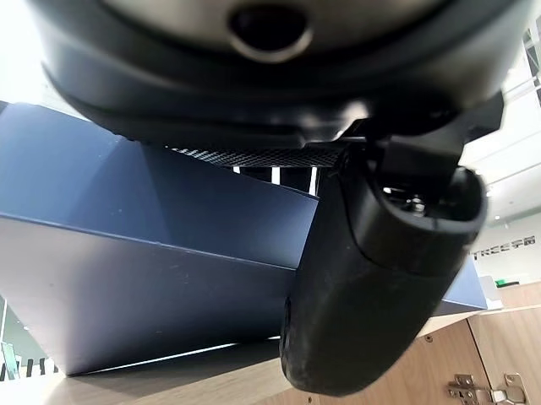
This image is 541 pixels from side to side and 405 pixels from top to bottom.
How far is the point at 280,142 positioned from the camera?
0.062 m

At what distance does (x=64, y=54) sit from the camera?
4.6 centimetres

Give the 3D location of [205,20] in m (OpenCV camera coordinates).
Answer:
(-0.013, -0.032, 0.043)

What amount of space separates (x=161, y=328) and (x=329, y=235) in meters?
0.105

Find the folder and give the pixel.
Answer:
(128, 245)

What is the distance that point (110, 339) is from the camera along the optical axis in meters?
0.129

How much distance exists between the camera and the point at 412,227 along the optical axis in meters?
0.055

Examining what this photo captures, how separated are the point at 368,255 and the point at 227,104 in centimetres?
4.6

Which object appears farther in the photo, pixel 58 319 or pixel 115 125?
pixel 58 319

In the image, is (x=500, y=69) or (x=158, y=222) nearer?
(x=500, y=69)

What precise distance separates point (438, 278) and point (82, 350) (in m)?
0.170

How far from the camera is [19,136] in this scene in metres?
0.067

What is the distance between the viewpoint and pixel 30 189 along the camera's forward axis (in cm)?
6.5

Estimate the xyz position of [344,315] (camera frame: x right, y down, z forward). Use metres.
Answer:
(0.018, 0.029, 0.072)

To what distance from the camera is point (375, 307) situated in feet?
0.227

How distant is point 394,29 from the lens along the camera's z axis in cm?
4.4

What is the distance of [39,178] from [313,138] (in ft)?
0.235

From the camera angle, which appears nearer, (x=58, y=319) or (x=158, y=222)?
(x=158, y=222)
